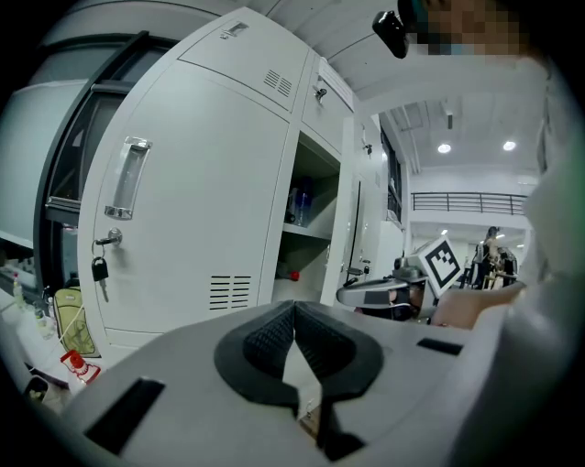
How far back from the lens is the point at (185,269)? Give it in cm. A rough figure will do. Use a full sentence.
Seen from the camera, the point at (185,269) lies at a depth of 16 centimeters.

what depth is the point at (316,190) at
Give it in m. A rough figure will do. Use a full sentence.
In camera coordinates, the point at (316,190) has a depth of 0.57 meters.

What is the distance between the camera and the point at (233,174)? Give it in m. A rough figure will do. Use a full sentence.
Relative to the camera, the point at (233,174) sits at a depth of 0.20 meters.

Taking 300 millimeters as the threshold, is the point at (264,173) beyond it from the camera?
no

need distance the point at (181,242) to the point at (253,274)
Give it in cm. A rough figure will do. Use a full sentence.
A straight line from the point at (181,242) to the point at (253,274) would be 13 centimeters long.

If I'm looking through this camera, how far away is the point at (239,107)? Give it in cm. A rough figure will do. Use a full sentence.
The z-distance from the camera to the point at (239,107) is 19 centimeters.

